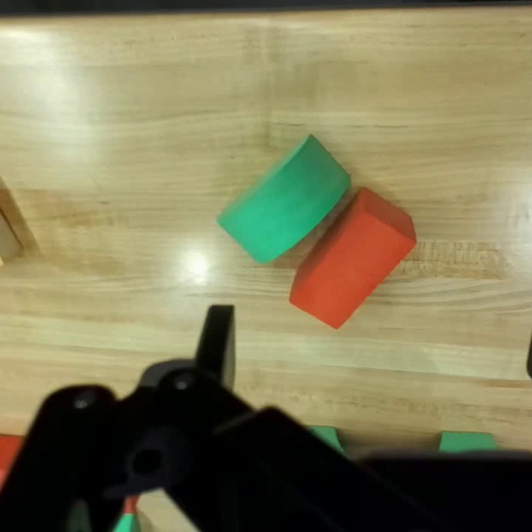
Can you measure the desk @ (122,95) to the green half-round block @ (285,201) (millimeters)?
119 millimeters

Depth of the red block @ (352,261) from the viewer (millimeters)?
311 millimeters

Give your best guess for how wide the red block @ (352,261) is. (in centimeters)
4.4 centimeters

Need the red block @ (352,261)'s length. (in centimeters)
8.2 centimeters

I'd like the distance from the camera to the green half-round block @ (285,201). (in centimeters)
29.8 centimeters

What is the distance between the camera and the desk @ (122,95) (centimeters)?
32.2 centimeters

